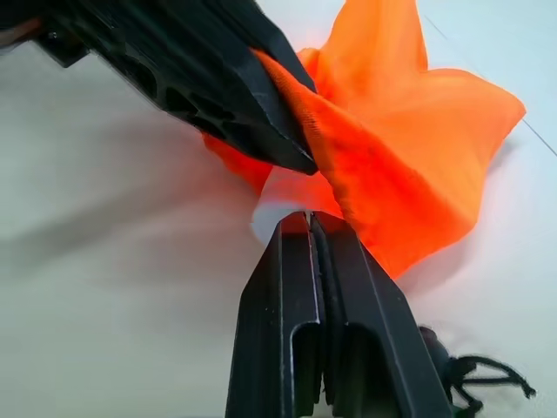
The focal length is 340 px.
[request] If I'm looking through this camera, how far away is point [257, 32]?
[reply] Around 7.7 centimeters
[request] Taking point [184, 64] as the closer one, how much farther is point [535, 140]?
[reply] Around 16.5 centimeters
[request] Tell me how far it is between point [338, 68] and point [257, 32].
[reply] Around 10.7 centimeters
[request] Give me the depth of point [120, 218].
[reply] Around 13.6 centimeters
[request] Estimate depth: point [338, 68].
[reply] Around 17.3 centimeters
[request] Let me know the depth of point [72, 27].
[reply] Around 8.9 centimeters
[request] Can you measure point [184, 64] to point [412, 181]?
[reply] Around 6.7 centimeters
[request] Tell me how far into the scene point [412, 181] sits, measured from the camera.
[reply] Around 9.7 centimeters
